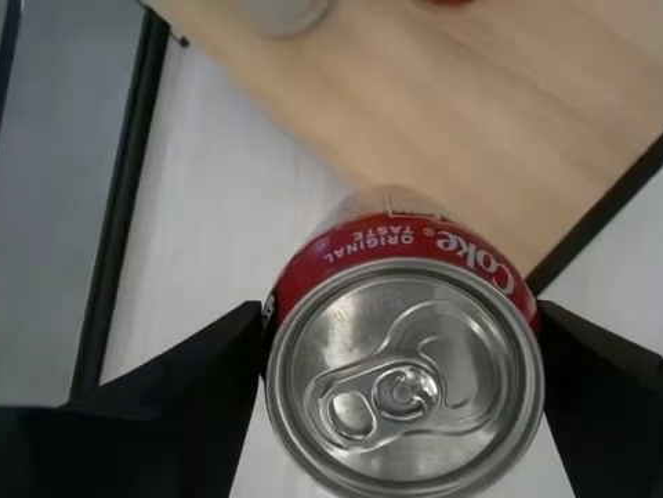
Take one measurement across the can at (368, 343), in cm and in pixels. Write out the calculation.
True size ≈ 5.1 cm
Opposite edges: (271, 347), (533, 337)
Size in the image = √((533 - 271)² + (347 - 337)²) = 262 px
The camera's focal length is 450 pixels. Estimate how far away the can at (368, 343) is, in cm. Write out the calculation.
Distance from the camera = focal length · true size / size in the image = 450 · 5.1 / 262 = 8.8 cm
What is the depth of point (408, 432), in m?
0.089
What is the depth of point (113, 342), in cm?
46.8
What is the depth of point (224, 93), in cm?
46.3
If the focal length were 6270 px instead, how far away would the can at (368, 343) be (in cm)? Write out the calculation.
Distance from the camera = focal length · true size / size in the image = 6270 · 5.1 / 262 = 122.0 cm
